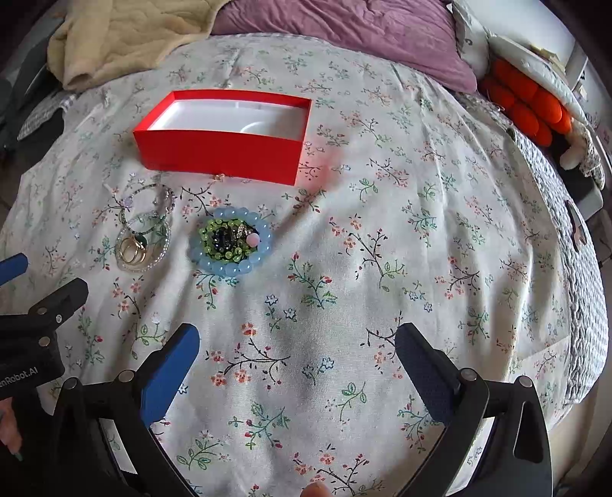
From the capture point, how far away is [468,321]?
0.599 ft

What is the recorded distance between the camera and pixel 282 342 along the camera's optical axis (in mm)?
167

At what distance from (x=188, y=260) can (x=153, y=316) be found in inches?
2.25

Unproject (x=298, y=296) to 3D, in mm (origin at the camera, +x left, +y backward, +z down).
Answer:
(1, -184, 30)

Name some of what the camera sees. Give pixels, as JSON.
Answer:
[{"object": "orange cushion", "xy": [527, 103]}]

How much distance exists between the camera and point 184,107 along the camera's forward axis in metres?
0.223

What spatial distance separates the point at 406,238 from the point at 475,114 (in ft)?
1.645

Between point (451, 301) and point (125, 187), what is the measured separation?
364 mm

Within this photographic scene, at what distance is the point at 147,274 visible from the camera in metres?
0.175

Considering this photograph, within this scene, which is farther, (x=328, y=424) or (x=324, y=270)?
(x=324, y=270)

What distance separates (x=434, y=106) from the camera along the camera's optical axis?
324 millimetres

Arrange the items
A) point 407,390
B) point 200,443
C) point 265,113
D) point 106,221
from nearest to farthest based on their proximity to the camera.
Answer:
point 200,443 < point 407,390 < point 106,221 < point 265,113

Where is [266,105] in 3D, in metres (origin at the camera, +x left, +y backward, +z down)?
(0.038, -0.229, -0.176)

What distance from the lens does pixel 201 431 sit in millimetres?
125

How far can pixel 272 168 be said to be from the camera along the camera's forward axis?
8.45 inches

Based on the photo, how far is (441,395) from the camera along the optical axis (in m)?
0.060

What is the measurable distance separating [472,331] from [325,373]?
6.00 inches

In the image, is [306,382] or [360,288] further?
[360,288]
